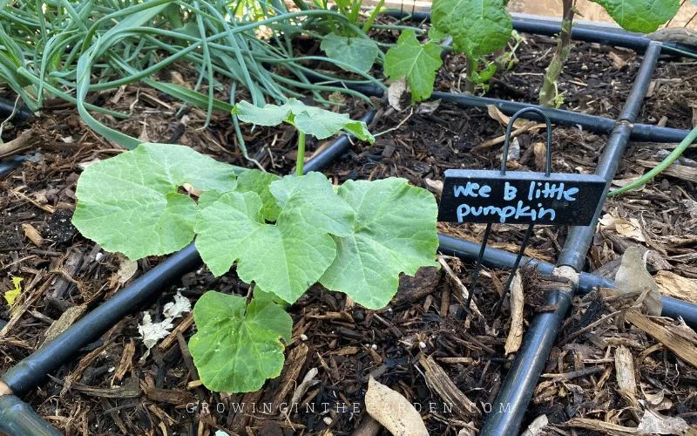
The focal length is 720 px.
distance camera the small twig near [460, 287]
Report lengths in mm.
That's 691 mm.
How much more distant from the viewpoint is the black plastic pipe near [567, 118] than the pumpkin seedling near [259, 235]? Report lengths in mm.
Around 371 mm, I think.
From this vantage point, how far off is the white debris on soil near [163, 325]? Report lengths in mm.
The depth is 671 mm.
